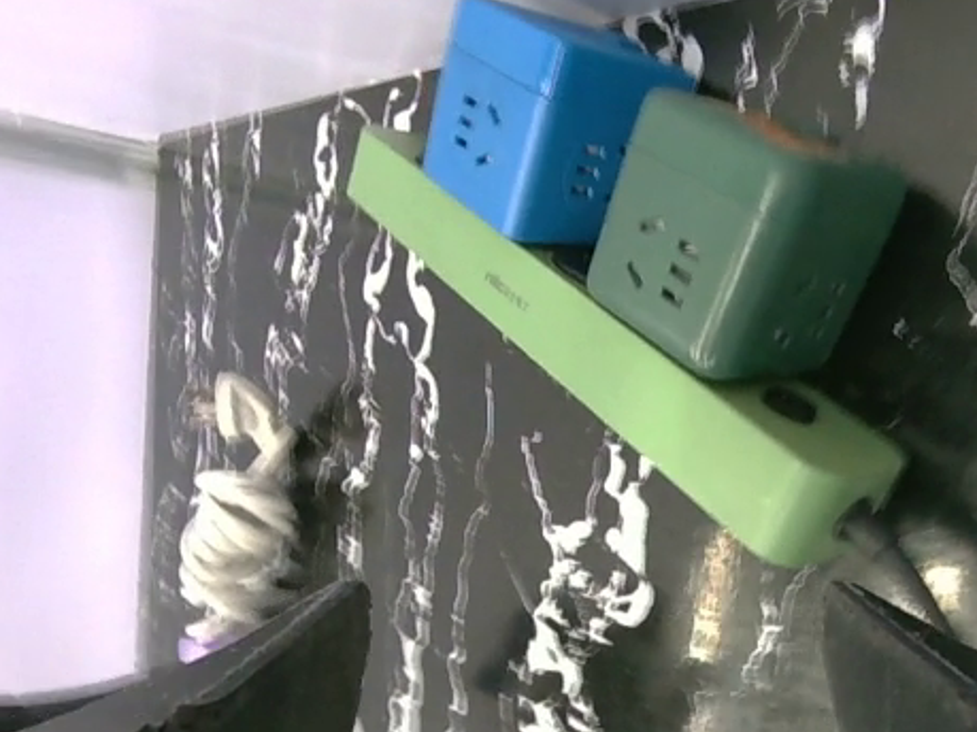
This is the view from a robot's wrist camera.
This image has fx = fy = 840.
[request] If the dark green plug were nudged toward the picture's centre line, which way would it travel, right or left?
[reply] left
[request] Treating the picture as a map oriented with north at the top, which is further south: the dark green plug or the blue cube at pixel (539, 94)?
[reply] the dark green plug
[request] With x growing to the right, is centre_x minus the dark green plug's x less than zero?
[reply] yes
